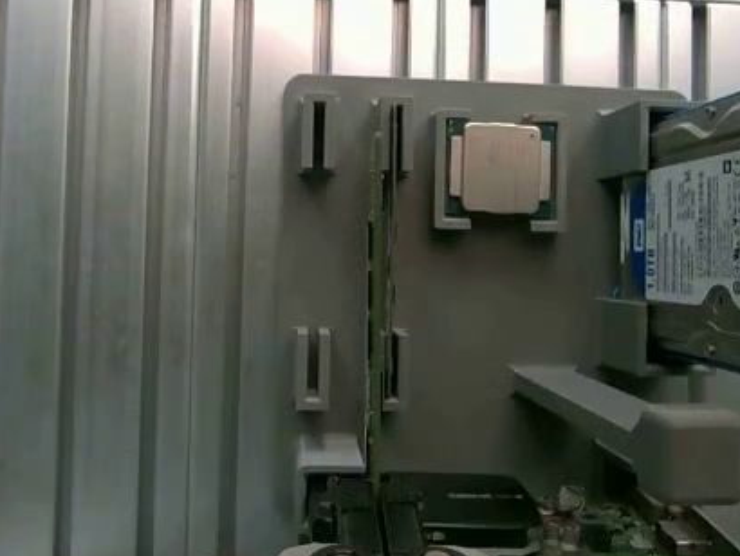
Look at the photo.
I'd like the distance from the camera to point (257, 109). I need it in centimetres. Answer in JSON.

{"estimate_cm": 34.5}

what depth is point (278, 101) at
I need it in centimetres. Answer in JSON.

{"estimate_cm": 34.6}

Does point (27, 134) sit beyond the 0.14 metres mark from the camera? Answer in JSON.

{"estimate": true}

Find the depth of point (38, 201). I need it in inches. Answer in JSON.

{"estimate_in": 13.2}

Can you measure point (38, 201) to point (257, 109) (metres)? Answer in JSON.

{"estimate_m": 0.115}

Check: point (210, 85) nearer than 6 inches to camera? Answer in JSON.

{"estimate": false}

